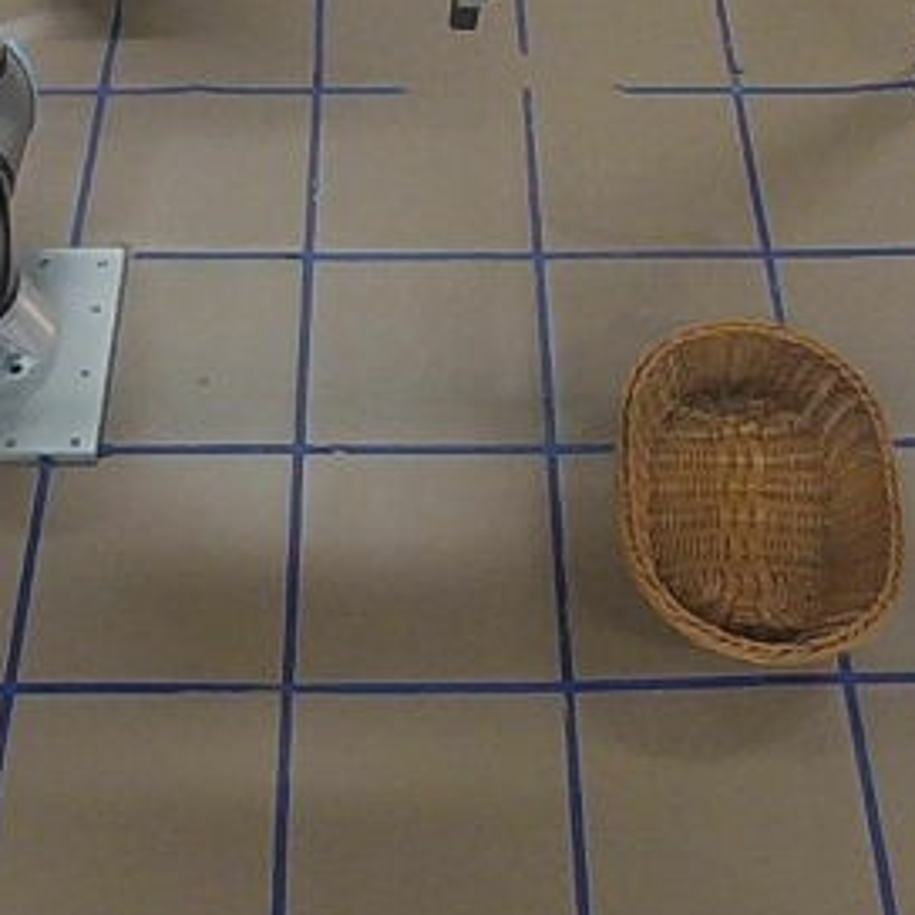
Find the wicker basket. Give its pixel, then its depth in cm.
(761, 486), 113.9 cm
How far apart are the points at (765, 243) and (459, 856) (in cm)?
71.9
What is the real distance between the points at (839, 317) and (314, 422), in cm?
54.1
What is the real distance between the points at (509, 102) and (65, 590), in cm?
74.3
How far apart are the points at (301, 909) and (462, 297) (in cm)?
62.6
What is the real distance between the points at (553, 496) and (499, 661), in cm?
17.4
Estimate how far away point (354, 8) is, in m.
1.499
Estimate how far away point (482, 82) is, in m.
1.431
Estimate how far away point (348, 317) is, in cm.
126.3
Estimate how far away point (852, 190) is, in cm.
134.3
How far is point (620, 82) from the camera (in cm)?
142.9
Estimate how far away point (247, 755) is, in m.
1.035
